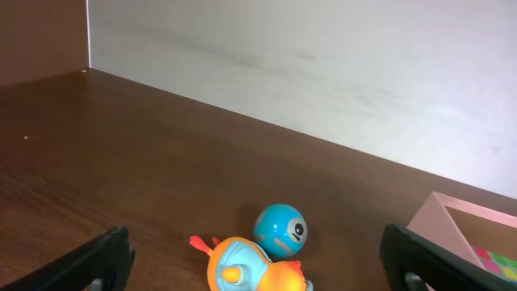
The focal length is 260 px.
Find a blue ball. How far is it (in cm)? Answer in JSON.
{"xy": [280, 225], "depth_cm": 27.6}
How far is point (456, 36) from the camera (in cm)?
48.5
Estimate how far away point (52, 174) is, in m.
0.332
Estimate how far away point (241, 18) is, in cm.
55.0
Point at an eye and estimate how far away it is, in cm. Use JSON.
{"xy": [296, 225], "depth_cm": 27.9}
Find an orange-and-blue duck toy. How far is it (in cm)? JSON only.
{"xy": [243, 271], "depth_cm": 22.2}
